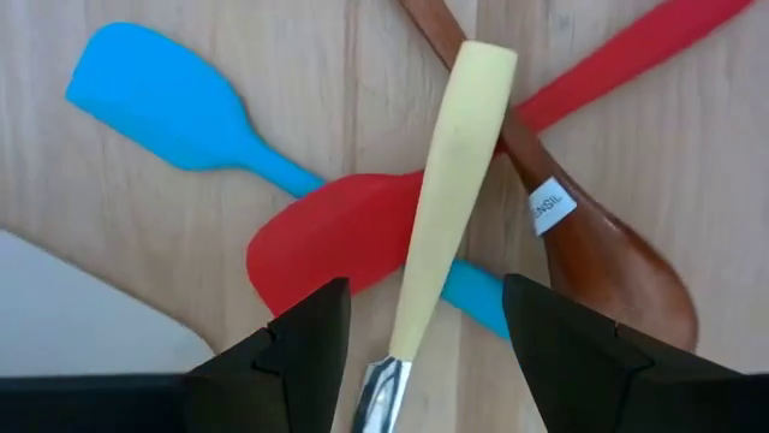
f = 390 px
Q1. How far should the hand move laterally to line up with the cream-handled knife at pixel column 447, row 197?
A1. 0.6 cm to the right

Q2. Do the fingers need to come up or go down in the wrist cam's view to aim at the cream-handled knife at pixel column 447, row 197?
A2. Up

